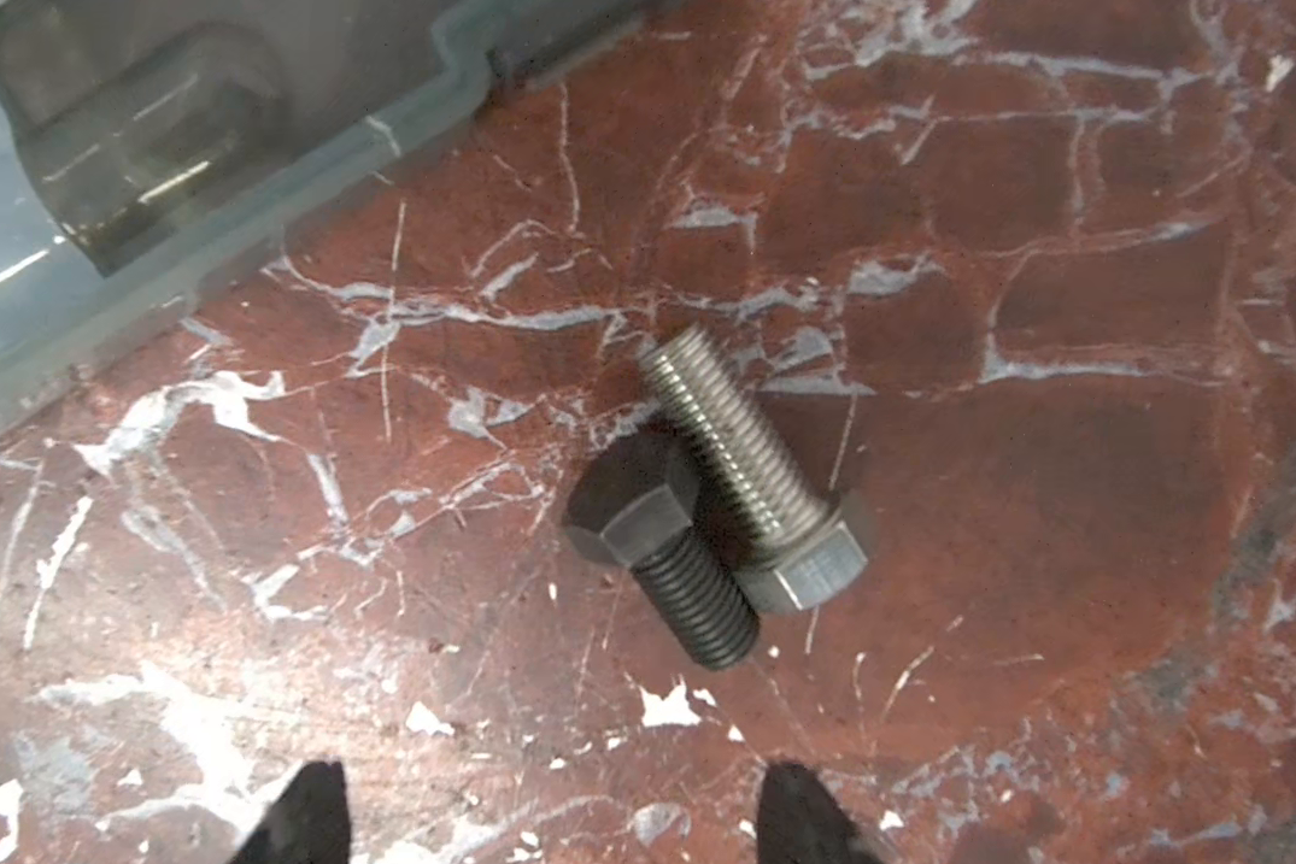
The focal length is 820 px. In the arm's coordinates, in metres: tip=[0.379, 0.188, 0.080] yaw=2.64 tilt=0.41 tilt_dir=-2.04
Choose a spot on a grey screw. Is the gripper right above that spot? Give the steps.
Grey screw: at (809, 553)
Where the gripper would land: (539, 580)
Gap right in the image ≈ 0.047 m
Gap up in the image ≈ 0.012 m
Image right, in the arm's axes = (cos(yaw), sin(yaw)) = (cos(2.64), sin(2.64)) = (-0.877, 0.481)
Image up, in the arm's axes = (-sin(yaw), cos(yaw)) = (-0.481, -0.877)
Move = gap right * image right + gap up * image up = 0.047 * (-0.877, 0.481) + 0.012 * (-0.481, -0.877) = (-0.047, 0.012) m
Goal = tip + move = (0.379, 0.188) + (-0.047, 0.012) = (0.332, 0.200) m
Length of the move = sqrt((-0.047)^2 + 0.012^2) = 0.049 m
Lined up (within 0.02 m)? 0.049 >= 0.02, so no
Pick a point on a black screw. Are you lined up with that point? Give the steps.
Black screw: at (632, 498)
Where the gripper would land: (539, 580)
Gap right in the image ≈ 0.016 m
Gap up in the image ≈ 0.021 m
Image right, in the arm's axes = (cos(yaw), sin(yaw)) = (cos(2.64), sin(2.64)) = (-0.877, 0.481)
Image up, in the arm's axes = (-sin(yaw), cos(yaw)) = (-0.481, -0.877)
Move = gap right * image right + gap up * image up = 0.016 * (-0.877, 0.481) + 0.021 * (-0.481, -0.877) = (-0.024, -0.011) m
Goal = tip + move = (0.379, 0.188) + (-0.024, -0.011) = (0.355, 0.177) m
Length of the move = sqrt((-0.024)^2 + (-0.011)^2) = 0.026 m
Lined up (within 0.02 m)? 0.026 >= 0.02, so no
